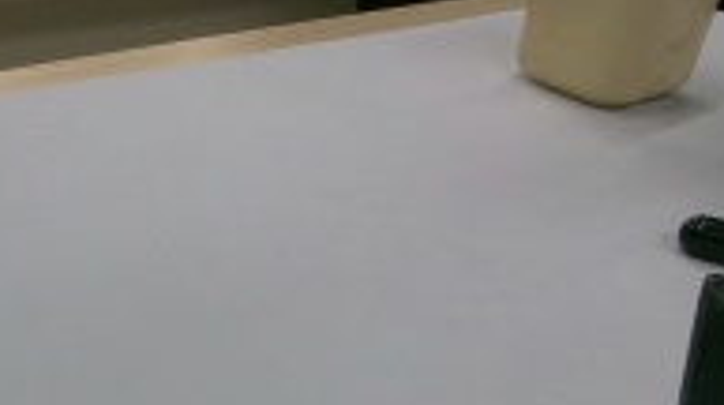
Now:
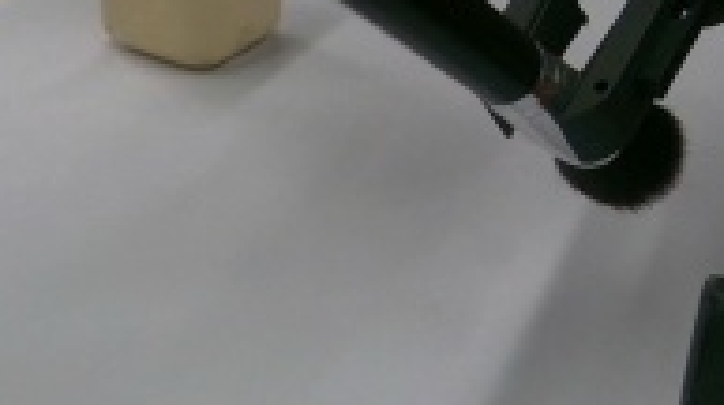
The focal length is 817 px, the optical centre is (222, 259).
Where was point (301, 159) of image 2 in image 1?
[707, 191]
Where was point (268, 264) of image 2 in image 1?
[673, 259]
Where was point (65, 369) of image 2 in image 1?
[484, 287]
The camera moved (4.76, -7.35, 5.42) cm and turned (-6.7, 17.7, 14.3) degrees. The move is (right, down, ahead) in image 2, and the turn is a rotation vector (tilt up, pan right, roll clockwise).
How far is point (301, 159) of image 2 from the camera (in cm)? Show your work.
Same point in image 1: (707, 191)
Lens distortion: small
With the camera's turn undone = (707, 191) rotated by (6.7, -17.7, -14.3) degrees = (381, 29)
Shift in y = 29 - 159 = -130 px
Pixels from centre = 29 - 259 = -230 px
Depth = (focal length · move down - pixels from centre · move ahead) / shift = (817 · (-7.35) - (-230) · 5.42) / (-130) = (-6004.95 - (-1246.6)) / (-130) = -4758.35 / (-130) = 36.6 cm
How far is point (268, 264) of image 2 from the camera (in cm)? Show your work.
Same point in image 1: (673, 259)
Lens distortion: small
With the camera's turn undone = (673, 259) rotated by (6.7, -17.7, -14.3) degrees = (366, 97)
Shift in y = 97 - 264 = -167 px
Pixels from centre = 97 - 259 = -162 px
Depth = (focal length · move down - pixels from centre · move ahead) / shift = (817 · (-7.35) - (-162) · 5.42) / (-167) = (-6004.95 - (-878.04)) / (-167) = -5126.91 / (-167) = 30.7 cm
